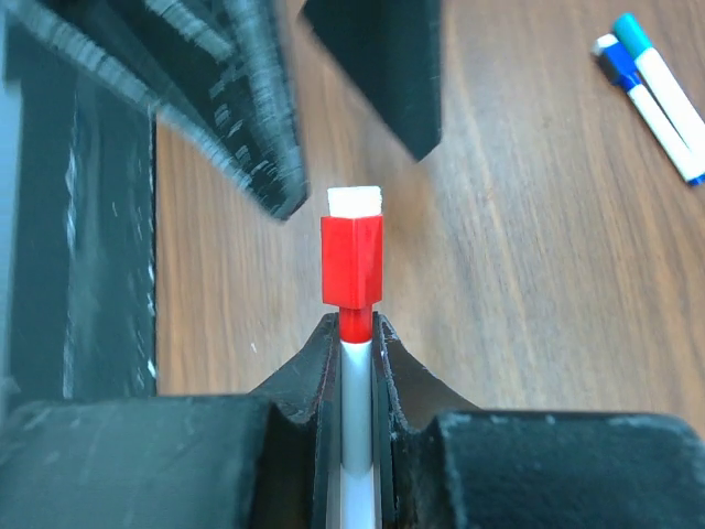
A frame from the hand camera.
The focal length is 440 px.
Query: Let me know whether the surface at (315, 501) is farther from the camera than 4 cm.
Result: yep
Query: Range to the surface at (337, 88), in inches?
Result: The depth of the surface at (337, 88) is 12.3 in.
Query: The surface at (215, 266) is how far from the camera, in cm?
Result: The depth of the surface at (215, 266) is 30.2 cm.
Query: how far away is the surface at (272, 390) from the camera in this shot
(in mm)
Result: The camera sees the surface at (272, 390) at a depth of 83 mm.
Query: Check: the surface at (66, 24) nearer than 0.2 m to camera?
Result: yep
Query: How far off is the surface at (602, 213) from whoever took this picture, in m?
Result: From where the picture was taken, the surface at (602, 213) is about 0.271 m away.
